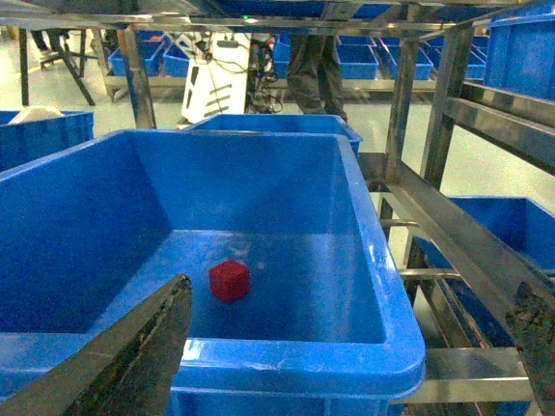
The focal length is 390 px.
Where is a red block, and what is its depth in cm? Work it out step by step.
Pixel: (228, 276)
Edge pixels: (229, 260), (229, 302)
Size in pixels = 302 - 260 = 42 px
True size ≈ 5.3 cm
Distance = focal length × true size / size in pixels = 390 × 5.3 / 42 = 49.2 cm
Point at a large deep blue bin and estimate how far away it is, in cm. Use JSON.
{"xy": [26, 142], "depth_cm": 78.0}
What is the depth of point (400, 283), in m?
0.216
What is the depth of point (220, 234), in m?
0.649
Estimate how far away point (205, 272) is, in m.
0.537
